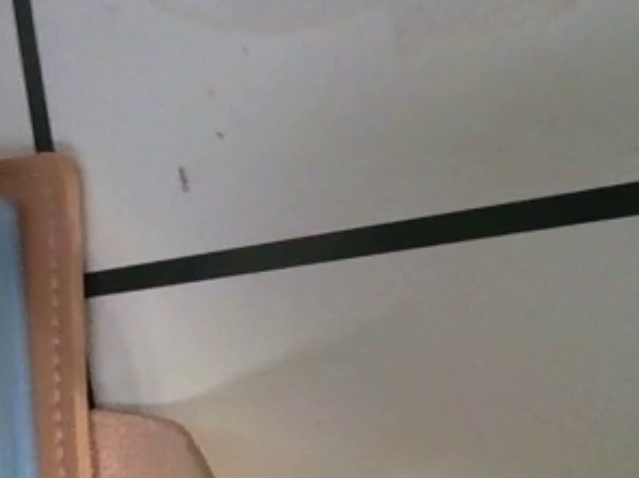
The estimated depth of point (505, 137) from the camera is 11 cm.
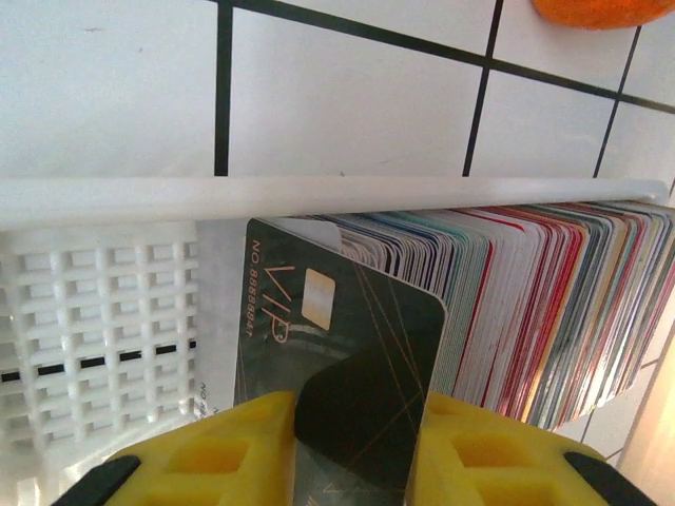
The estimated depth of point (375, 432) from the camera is 7 cm.
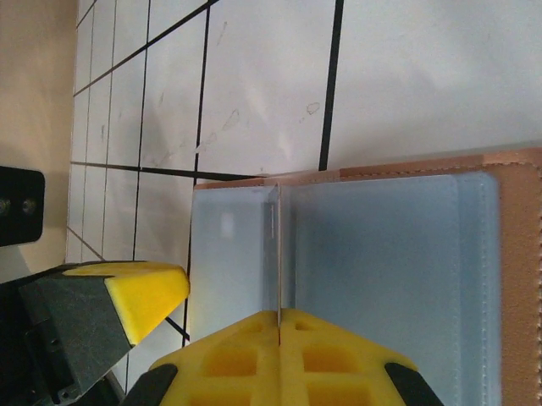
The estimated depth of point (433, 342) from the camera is 9 cm.
